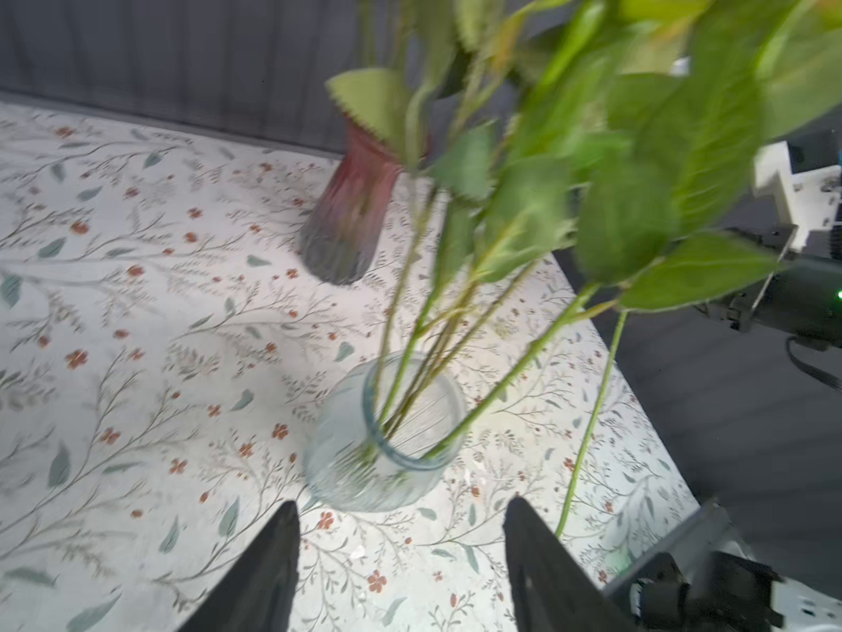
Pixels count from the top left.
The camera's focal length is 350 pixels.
Prompt: Relative to the gripper, how far over to the left or right is the darker vase?
(A) 5.2 cm to the left (B) 5.2 cm to the right
Response: A

Prompt: How far forward until the jaws are level with the darker vase?
(A) 36.3 cm (B) 57.3 cm (C) 90.5 cm
Response: A

